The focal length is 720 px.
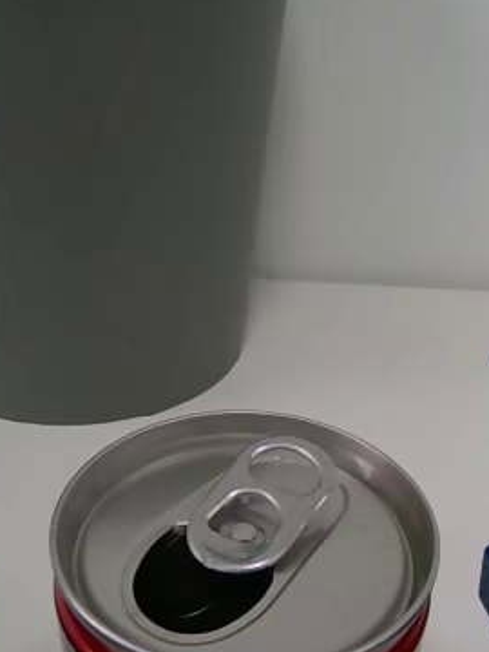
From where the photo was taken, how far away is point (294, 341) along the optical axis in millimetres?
380

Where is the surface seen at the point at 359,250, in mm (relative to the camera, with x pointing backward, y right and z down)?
(-456, 72, -47)

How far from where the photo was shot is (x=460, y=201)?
1.434 feet

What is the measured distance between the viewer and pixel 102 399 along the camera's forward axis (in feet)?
0.985

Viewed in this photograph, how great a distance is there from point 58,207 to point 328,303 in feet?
0.684

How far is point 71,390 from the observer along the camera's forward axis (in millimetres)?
295

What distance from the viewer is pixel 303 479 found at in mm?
104

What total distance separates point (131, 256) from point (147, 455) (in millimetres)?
172

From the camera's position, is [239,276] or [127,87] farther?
[239,276]

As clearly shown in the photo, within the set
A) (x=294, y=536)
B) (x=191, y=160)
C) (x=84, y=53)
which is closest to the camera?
(x=294, y=536)

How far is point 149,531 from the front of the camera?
97 millimetres

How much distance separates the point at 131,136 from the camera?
0.829 feet

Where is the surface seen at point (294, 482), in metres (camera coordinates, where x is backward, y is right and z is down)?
(-0.103, 0.007, 0.023)

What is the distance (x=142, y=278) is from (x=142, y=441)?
17.4 cm

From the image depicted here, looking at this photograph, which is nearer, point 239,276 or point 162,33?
point 162,33

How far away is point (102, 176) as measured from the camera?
255mm

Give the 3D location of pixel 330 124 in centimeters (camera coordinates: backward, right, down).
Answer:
(-42.1, 5.0, -11.6)

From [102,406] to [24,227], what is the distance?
3.32 inches

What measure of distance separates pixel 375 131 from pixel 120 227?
0.211 meters

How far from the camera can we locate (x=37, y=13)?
224mm

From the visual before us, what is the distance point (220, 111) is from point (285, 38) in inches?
6.23

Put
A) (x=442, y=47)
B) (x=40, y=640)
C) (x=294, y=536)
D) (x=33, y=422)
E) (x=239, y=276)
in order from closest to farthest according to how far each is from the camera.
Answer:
(x=294, y=536) < (x=40, y=640) < (x=33, y=422) < (x=239, y=276) < (x=442, y=47)

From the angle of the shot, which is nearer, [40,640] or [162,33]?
[40,640]
